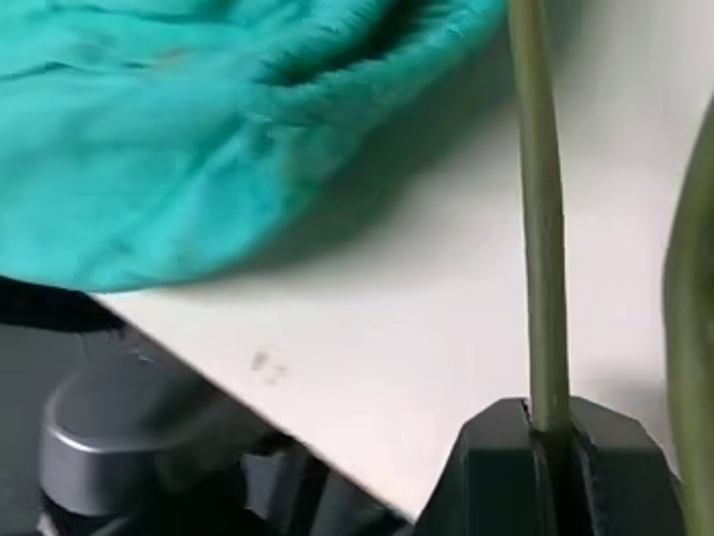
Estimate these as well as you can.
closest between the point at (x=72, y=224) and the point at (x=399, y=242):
The point at (x=399, y=242).
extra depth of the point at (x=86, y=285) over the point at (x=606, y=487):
11.3 cm.
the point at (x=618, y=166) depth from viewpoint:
11.7 cm.
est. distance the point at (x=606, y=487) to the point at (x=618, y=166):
6.3 cm.
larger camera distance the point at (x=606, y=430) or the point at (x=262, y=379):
The point at (x=262, y=379).
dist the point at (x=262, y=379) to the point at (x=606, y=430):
9.7 cm.
